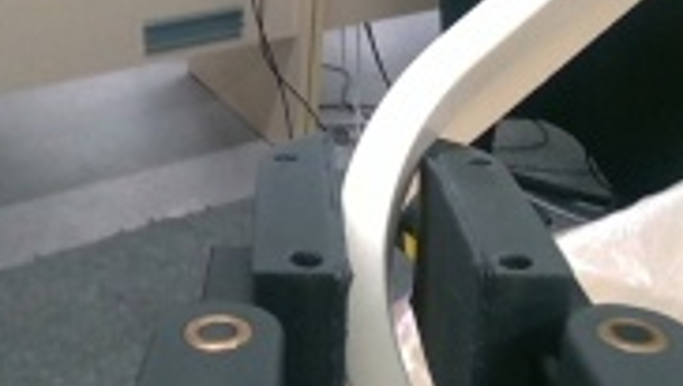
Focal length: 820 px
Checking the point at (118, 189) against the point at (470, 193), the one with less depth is the point at (470, 193).
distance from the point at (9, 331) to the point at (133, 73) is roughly 1.0 m
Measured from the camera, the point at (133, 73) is 2.2 m away.
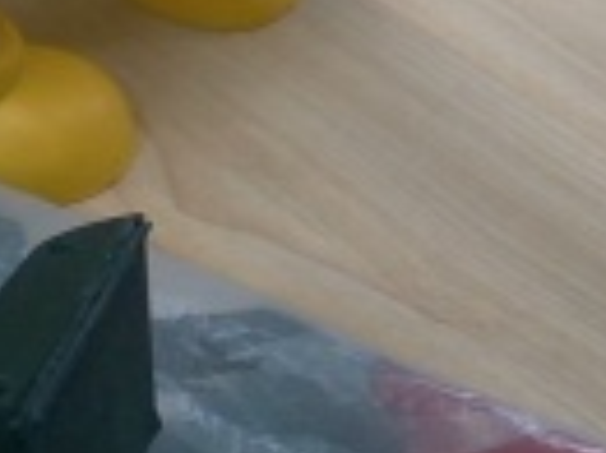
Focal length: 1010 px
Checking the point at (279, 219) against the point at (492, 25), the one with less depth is the point at (279, 219).
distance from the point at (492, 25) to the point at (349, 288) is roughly 0.1 m
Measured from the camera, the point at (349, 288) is 0.2 m away.
